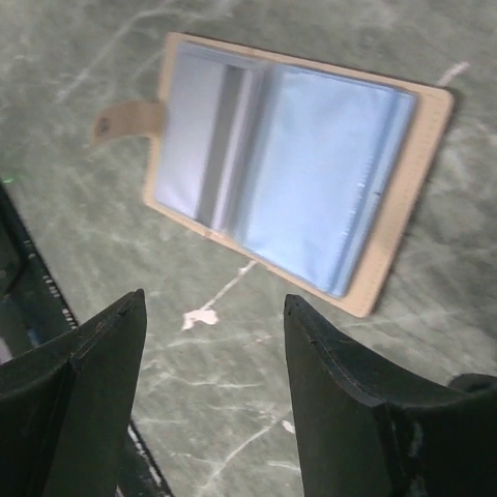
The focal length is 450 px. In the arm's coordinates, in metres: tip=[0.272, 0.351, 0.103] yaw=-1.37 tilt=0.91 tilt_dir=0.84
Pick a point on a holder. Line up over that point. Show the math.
Holder: pixel (290, 171)
Going straight down, the gripper lands at: (325, 260)
Gap right in the picture ≈ -0.020 m
Gap up in the picture ≈ 0.042 m
Picture right, in the arm's axes = (cos(yaw), sin(yaw)) = (cos(-1.37), sin(-1.37)) = (0.199, -0.980)
Picture up, in the arm's axes = (-sin(yaw), cos(yaw)) = (0.980, 0.199)
Move = gap right × picture right + gap up × picture up = -0.020 × (0.199, -0.980) + 0.042 × (0.980, 0.199) = (0.037, 0.028) m
Target = tip + move = (0.272, 0.351) + (0.037, 0.028) = (0.309, 0.379) m
Distance to move = √(0.037² + 0.028²) = 0.046 m
Lined up already (within 0.02 m)? 0.046 ≥ 0.02, so no
